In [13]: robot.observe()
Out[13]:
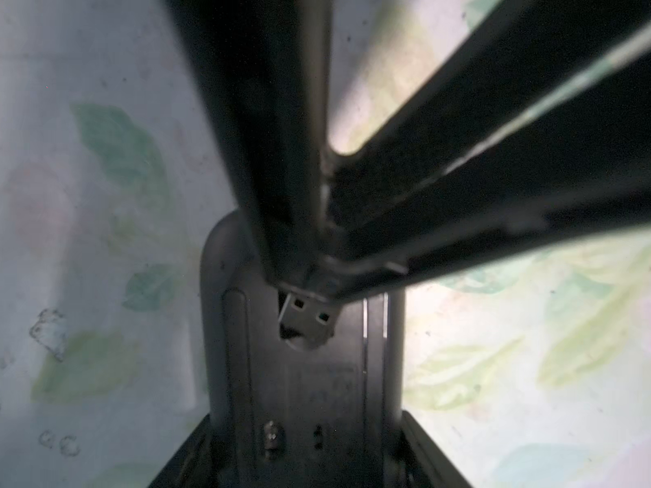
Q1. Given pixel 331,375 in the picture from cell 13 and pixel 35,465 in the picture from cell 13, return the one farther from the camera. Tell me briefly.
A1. Pixel 35,465 in the picture from cell 13 is further away.

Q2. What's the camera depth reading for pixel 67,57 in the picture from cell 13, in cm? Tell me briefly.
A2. I'd estimate 7.7 cm.

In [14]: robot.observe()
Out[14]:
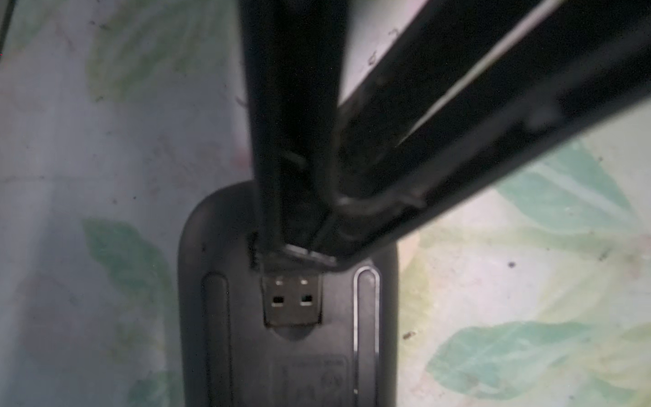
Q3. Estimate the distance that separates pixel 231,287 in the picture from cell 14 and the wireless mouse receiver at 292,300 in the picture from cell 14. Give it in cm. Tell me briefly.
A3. About 1.4 cm.

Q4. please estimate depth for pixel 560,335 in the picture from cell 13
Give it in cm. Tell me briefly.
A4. It's roughly 9.5 cm from the lens.

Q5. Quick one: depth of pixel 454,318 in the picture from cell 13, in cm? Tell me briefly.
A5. The camera is 9.2 cm from pixel 454,318 in the picture from cell 13.

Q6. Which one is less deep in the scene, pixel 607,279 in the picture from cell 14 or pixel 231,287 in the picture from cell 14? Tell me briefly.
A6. The nearer one is pixel 231,287 in the picture from cell 14.

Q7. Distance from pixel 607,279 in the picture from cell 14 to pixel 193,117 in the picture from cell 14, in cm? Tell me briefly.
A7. 13.1 cm

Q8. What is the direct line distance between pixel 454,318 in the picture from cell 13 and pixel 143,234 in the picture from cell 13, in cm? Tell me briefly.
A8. Best guess: 10.4 cm.

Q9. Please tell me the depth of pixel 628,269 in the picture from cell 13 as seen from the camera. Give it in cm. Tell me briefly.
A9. About 9.4 cm.

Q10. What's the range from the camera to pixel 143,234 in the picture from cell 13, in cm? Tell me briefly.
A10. Its depth is about 8.3 cm.

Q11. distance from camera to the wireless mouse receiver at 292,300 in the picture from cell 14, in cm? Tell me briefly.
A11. Roughly 6.5 cm from the viewpoint.

